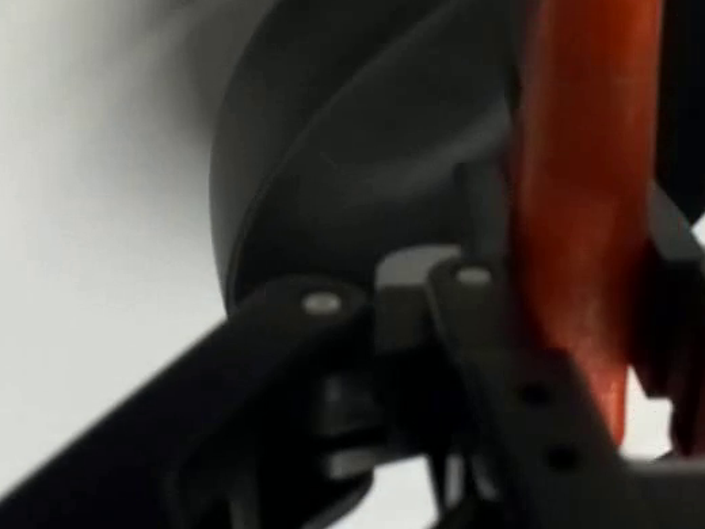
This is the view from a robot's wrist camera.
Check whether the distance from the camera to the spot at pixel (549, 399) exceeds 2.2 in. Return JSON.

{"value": true}

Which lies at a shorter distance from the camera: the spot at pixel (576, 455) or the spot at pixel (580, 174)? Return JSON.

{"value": "spot at pixel (576, 455)"}

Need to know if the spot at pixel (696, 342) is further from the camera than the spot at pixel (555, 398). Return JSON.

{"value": true}

